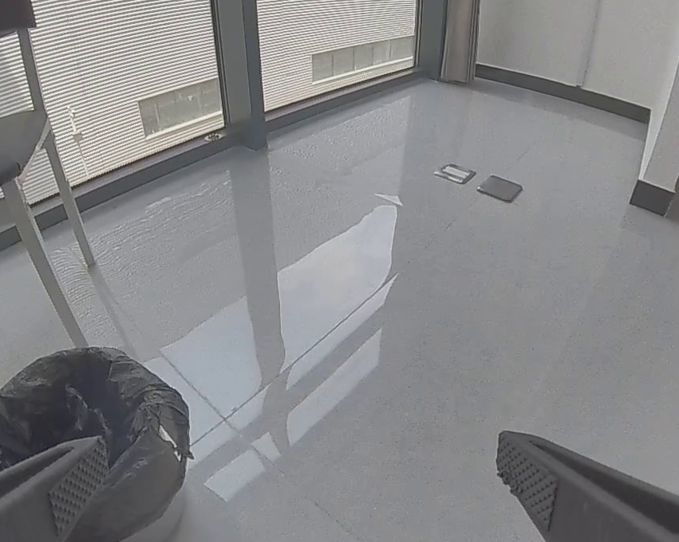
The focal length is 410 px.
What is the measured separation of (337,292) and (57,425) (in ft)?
2.044

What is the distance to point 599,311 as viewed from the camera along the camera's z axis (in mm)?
897

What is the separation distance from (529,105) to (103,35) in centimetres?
210.2

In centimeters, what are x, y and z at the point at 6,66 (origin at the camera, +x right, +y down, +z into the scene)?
(-91.3, -55.7, 83.6)

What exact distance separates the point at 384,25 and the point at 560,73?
1.137 m

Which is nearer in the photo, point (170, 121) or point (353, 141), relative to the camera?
point (170, 121)

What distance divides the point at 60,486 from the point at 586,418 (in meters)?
0.831

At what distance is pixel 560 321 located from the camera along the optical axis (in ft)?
2.864

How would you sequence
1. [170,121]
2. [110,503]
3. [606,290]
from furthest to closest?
[170,121] > [606,290] > [110,503]

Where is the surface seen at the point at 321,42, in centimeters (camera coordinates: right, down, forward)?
(-7.0, -105.8, 174.8)

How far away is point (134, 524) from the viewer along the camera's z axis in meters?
0.368

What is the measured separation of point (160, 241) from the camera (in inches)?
41.60

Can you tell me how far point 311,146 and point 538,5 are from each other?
1.769 m

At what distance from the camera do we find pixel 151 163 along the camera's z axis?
4.258ft

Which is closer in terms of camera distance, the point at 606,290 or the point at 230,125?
the point at 606,290

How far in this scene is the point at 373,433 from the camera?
0.673m

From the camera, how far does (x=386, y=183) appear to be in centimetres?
133.7

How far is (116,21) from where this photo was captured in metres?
1.033

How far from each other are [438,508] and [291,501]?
21.9 centimetres

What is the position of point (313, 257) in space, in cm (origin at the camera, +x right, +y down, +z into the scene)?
(-6.6, -3.4, 103.2)

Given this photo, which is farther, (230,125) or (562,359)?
(230,125)

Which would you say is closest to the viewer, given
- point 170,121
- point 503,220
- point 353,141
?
point 503,220

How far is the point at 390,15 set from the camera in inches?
81.08
